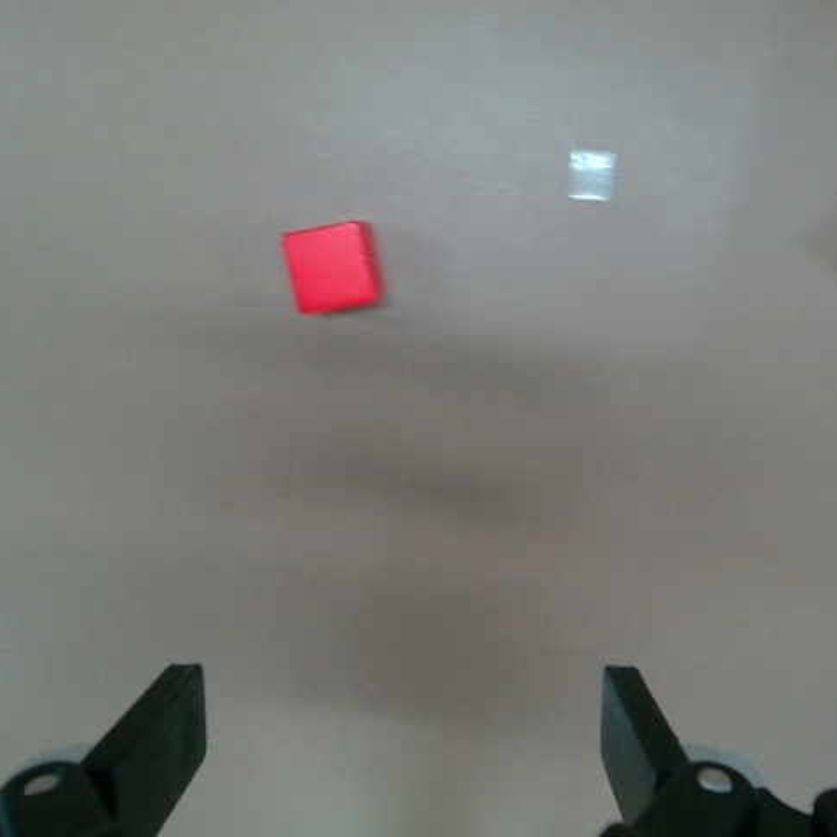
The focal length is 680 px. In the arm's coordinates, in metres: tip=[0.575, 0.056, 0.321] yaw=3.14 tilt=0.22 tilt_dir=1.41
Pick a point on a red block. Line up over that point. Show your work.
Red block: at (328, 269)
Spot straight below the gripper: (449, 371)
Offset right in the image ≈ -0.071 m
Offset up in the image ≈ 0.076 m
Image right, in the arm's axes = (cos(yaw), sin(yaw)) = (cos(3.14), sin(3.14)) = (-1.000, 0.002)
Image up, in the arm's axes = (-sin(yaw), cos(yaw)) = (-0.002, -1.000)
Move = offset right × image right + offset up × image up = -0.071 × (-1.000, 0.002) + 0.076 × (-0.002, -1.000) = (0.071, -0.076) m
Target = tip + move = (0.575, 0.056) + (0.071, -0.076) = (0.646, -0.020) m
Length of the move = √(0.071² + (-0.076)²) = 0.104 m
Already lined up (within 0.02 m)? 0.104 ≥ 0.02, so no
